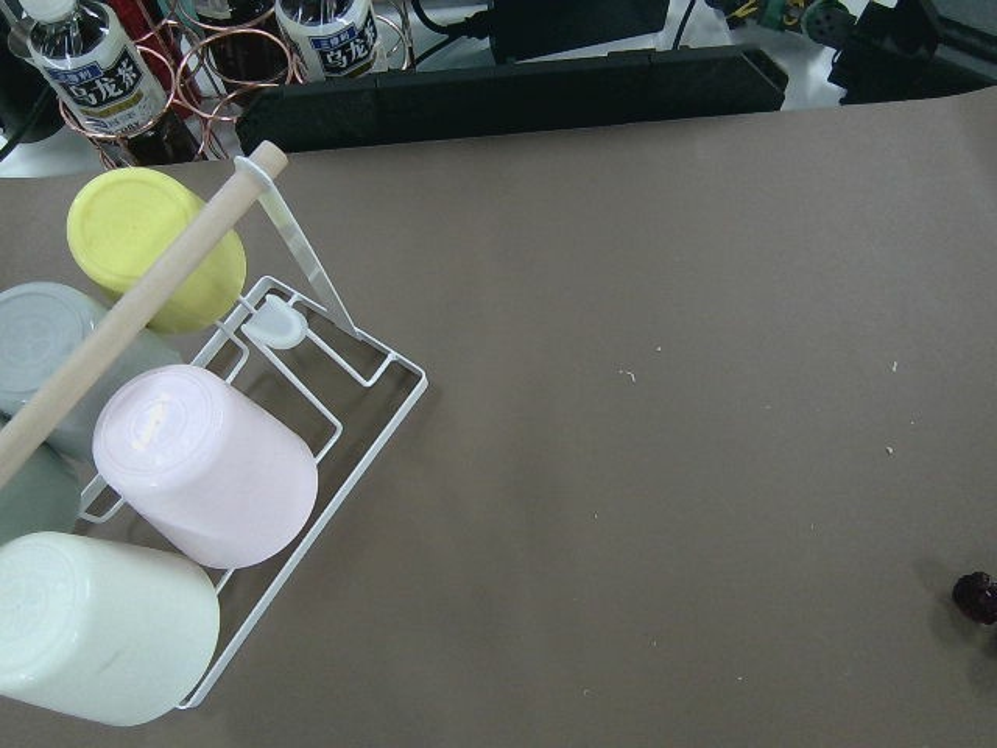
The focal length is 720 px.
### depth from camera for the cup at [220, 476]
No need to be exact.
29 centimetres

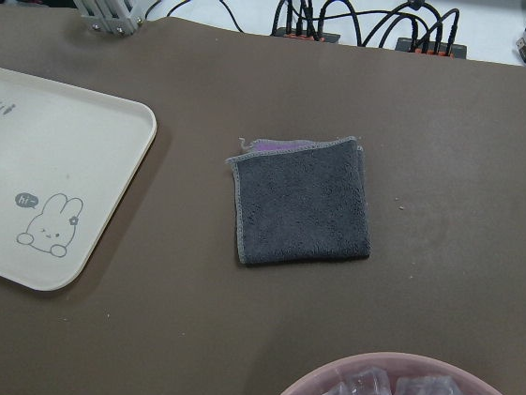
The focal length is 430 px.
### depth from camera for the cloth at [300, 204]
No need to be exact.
42 centimetres

